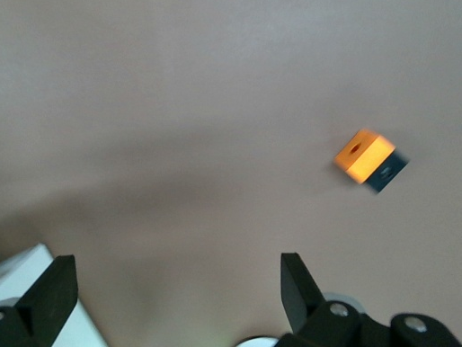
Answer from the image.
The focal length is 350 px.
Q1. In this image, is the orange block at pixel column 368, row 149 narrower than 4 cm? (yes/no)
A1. no

